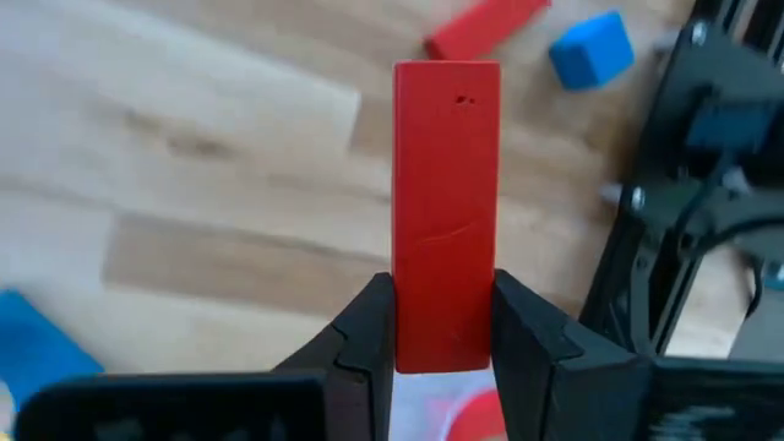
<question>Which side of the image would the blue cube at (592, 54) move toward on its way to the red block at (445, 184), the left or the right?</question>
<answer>left</answer>
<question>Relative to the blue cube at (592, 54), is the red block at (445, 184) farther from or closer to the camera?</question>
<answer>closer</answer>
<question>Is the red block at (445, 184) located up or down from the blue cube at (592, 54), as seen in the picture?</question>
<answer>down</answer>
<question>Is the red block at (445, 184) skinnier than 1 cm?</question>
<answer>No</answer>
